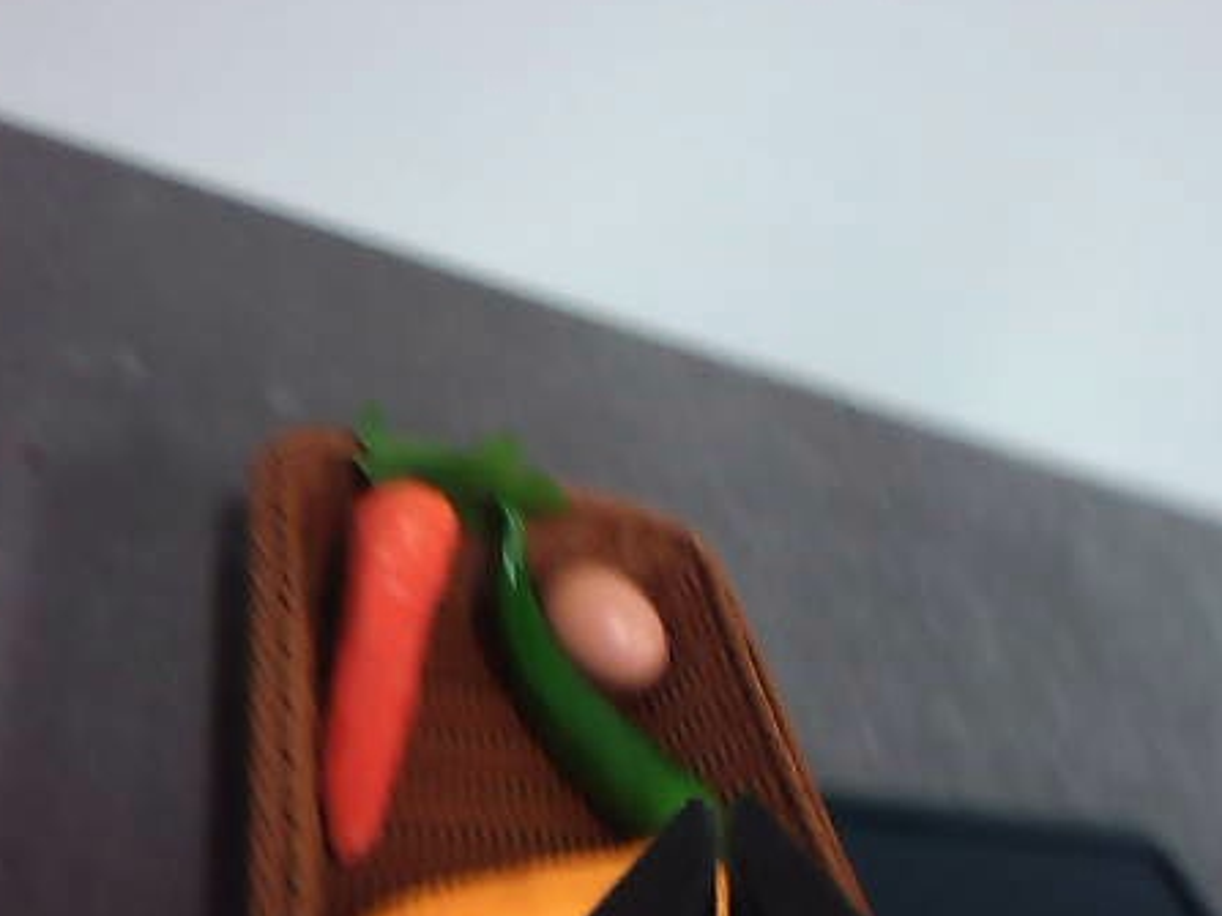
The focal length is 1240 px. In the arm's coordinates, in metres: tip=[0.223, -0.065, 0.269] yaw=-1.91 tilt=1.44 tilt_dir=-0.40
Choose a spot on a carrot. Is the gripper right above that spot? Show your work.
Carrot: at (381, 654)
Where the gripper would land: below the picture
Offset right in the picture ≈ -0.037 m
Offset up in the picture ≈ 0.254 m
Picture right, in the arm's axes = (cos(yaw), sin(yaw)) = (cos(-1.91), sin(-1.91)) = (-0.333, -0.943)
Picture up, in the arm's axes = (-sin(yaw), cos(yaw)) = (0.943, -0.333)
Move = offset right · picture right + offset up · picture up = -0.037 · (-0.333, -0.943) + 0.254 · (0.943, -0.333) = (0.252, -0.050) m
Goal = tip + move = (0.223, -0.065) + (0.252, -0.050) = (0.475, -0.115) m
Length of the move = √(0.252² + (-0.050)²) = 0.257 m
Lined up (within 0.02 m)? 0.257 ≥ 0.02, so no
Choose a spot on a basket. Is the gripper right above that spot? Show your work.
Basket: at (296, 780)
Where the gripper would land: below the picture
Offset right in the picture ≈ -0.044 m
Offset up in the picture ≈ 0.174 m
Picture right, in the arm's axes = (cos(yaw), sin(yaw)) = (cos(-1.91), sin(-1.91)) = (-0.333, -0.943)
Picture up, in the arm's axes = (-sin(yaw), cos(yaw)) = (0.943, -0.333)
Move = offset right · picture right + offset up · picture up = -0.044 · (-0.333, -0.943) + 0.174 · (0.943, -0.333) = (0.179, -0.016) m
Goal = tip + move = (0.223, -0.065) + (0.179, -0.016) = (0.402, -0.081) m
Length of the move = √(0.179² + (-0.016)²) = 0.180 m
Lined up (within 0.02 m)? 0.180 ≥ 0.02, so no
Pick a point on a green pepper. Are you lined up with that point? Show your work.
Green pepper: at (572, 698)
Where the gripper would land: below the picture
Offset right in the picture ≈ 0.034 m
Offset up in the picture ≈ 0.286 m
Picture right, in the arm's axes = (cos(yaw), sin(yaw)) = (cos(-1.91), sin(-1.91)) = (-0.333, -0.943)
Picture up, in the arm's axes = (-sin(yaw), cos(yaw)) = (0.943, -0.333)
Move = offset right · picture right + offset up · picture up = 0.034 · (-0.333, -0.943) + 0.286 · (0.943, -0.333) = (0.258, -0.127) m
Goal = tip + move = (0.223, -0.065) + (0.258, -0.127) = (0.481, -0.192) m
Length of the move = √(0.258² + (-0.127)²) = 0.288 m
Lined up (within 0.02 m)? 0.288 ≥ 0.02, so no
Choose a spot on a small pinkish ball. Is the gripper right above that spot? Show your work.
Small pinkish ball: at (608, 622)
Where the gripper would land: below the picture
Offset right in the picture ≈ 0.039 m
Offset up in the picture ≈ 0.325 m
Picture right, in the arm's axes = (cos(yaw), sin(yaw)) = (cos(-1.91), sin(-1.91)) = (-0.333, -0.943)
Picture up, in the arm's axes = (-sin(yaw), cos(yaw)) = (0.943, -0.333)
Move = offset right · picture right + offset up · picture up = 0.039 · (-0.333, -0.943) + 0.325 · (0.943, -0.333) = (0.293, -0.145) m
Goal = tip + move = (0.223, -0.065) + (0.293, -0.145) = (0.516, -0.210) m
Length of the move = √(0.293² + (-0.145)²) = 0.327 m
Lined up (within 0.02 m)? 0.327 ≥ 0.02, so no
